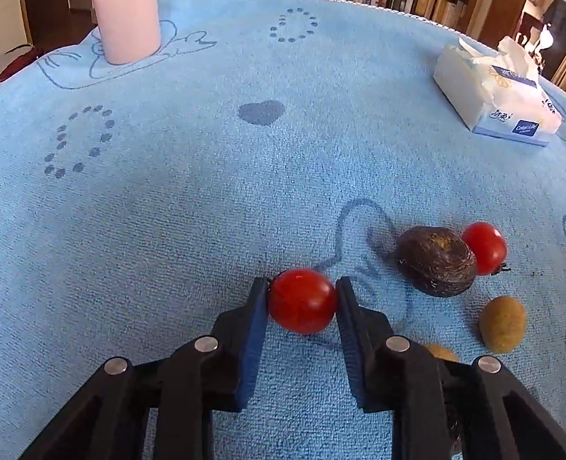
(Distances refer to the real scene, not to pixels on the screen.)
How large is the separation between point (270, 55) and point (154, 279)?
219 mm

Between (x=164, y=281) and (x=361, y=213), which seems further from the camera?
(x=361, y=213)

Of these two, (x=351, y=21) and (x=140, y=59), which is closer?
(x=140, y=59)

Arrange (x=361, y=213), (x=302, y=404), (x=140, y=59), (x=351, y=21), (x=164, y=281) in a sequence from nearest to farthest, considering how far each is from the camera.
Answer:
(x=302, y=404), (x=164, y=281), (x=361, y=213), (x=140, y=59), (x=351, y=21)

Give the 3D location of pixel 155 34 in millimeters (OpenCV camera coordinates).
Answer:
(-134, -195, 244)

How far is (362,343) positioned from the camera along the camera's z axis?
8.1cm

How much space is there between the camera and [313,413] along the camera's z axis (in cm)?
10.4

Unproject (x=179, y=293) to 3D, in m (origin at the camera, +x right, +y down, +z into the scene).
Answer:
(-0.045, 0.028, 0.126)

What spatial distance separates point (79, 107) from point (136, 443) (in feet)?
0.721

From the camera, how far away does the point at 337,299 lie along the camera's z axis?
115 millimetres

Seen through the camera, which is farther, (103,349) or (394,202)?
(394,202)

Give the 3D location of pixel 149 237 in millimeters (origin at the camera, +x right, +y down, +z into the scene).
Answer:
(-64, 5, 137)

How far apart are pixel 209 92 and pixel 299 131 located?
0.078 m

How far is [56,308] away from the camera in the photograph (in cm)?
11.0

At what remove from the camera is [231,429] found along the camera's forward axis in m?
0.098

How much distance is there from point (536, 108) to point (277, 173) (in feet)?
0.827

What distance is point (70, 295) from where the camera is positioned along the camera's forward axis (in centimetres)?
11.5

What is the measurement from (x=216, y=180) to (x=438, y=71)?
9.77 inches

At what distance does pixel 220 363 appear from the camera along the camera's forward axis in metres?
0.077

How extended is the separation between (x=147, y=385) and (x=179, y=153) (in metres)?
0.131

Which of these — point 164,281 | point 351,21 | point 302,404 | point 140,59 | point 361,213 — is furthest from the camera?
point 351,21

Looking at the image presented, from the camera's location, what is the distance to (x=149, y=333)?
115 millimetres

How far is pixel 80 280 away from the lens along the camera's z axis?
12.0 cm
